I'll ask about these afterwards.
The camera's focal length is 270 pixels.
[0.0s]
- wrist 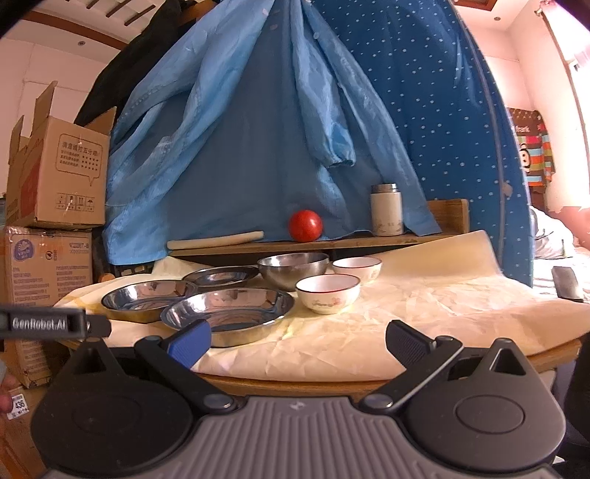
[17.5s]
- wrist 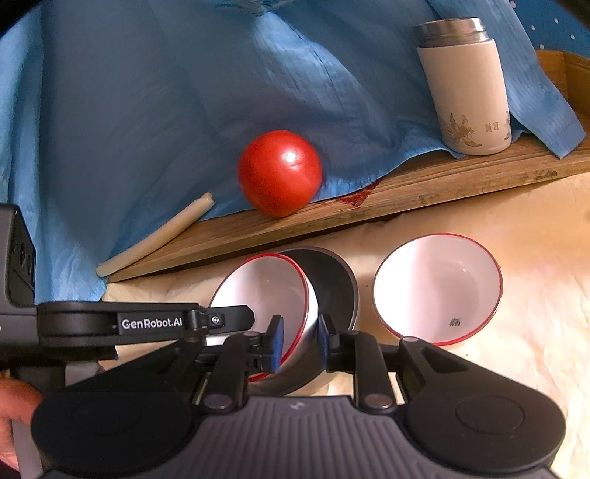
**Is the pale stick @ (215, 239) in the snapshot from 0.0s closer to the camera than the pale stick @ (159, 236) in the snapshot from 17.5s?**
Nope.

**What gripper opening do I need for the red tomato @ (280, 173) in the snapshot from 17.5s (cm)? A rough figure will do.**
Around 7 centimeters.

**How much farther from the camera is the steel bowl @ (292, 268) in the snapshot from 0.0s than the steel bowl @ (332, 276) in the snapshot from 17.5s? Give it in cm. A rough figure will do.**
25 centimeters.

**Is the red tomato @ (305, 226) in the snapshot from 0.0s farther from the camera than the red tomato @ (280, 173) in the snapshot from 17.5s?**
Yep.

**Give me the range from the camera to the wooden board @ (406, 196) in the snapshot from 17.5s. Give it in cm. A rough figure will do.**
Around 18 centimeters.

